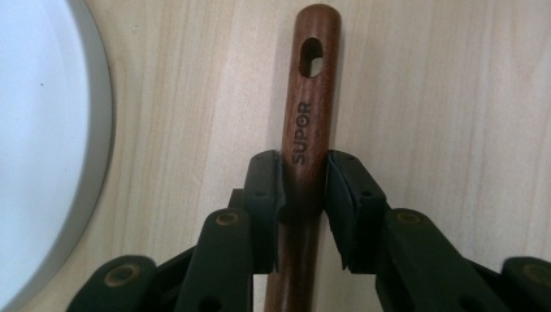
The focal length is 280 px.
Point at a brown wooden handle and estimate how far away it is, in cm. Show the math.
Position in the image: (311, 98)
Edges: (281, 156), (325, 161)
Apparent size = √((325 − 281)² + (161 − 156)²) = 44 px
Real size ≈ 1.5 cm
Distance from the camera = focal length × real size ÷ apparent size = 280 × 1.5 ÷ 44 = 9.5 cm
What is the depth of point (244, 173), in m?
0.119
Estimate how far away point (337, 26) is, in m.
0.106
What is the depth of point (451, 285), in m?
0.050
